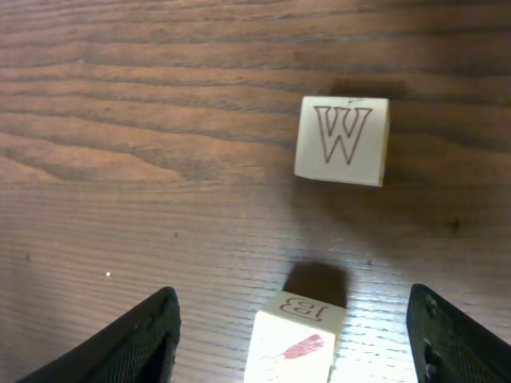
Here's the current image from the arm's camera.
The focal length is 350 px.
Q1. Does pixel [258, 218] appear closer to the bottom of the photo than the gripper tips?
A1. Nope

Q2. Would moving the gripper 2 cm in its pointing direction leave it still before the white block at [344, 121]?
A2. Yep

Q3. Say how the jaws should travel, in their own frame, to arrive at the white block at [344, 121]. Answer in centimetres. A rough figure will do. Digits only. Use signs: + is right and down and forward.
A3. [2, -4, 5]

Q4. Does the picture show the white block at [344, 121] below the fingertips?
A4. Nope

